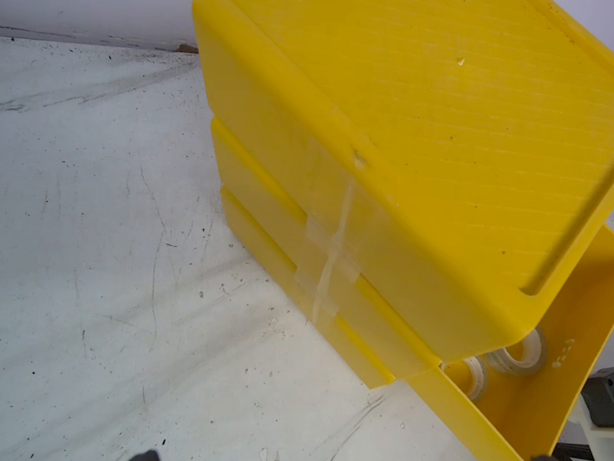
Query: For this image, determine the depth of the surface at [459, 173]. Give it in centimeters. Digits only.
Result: 16.7
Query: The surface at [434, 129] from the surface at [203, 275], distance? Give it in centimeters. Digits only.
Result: 25.9
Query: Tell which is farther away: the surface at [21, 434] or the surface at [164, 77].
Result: surface at [164, 77]
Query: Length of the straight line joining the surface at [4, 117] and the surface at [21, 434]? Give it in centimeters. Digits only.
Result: 28.5
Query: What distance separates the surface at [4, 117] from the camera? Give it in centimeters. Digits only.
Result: 41.3
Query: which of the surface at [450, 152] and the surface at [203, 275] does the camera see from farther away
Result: surface at [203, 275]
